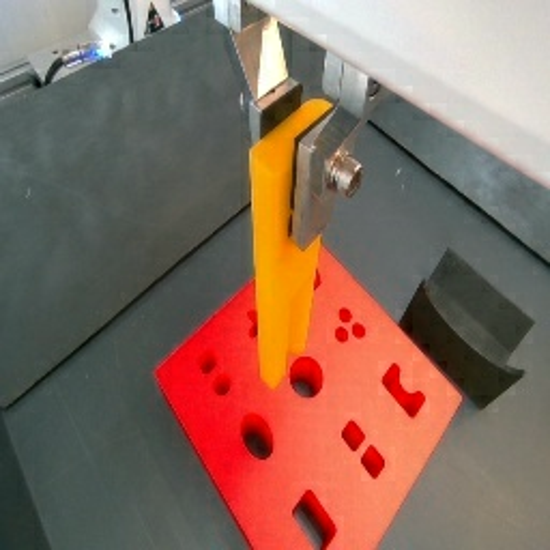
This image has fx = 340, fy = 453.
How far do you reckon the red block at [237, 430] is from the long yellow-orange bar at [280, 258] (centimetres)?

About 21.2 centimetres.

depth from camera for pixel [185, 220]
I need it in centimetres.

46.2 centimetres, roughly.

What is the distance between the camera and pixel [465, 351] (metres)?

Approximately 0.375 metres.

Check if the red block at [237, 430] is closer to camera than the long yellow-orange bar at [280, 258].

no

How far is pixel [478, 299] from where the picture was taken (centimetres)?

The depth is 43.7 centimetres.

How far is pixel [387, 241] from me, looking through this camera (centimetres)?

Pixel [387, 241] sits about 50.4 centimetres away.

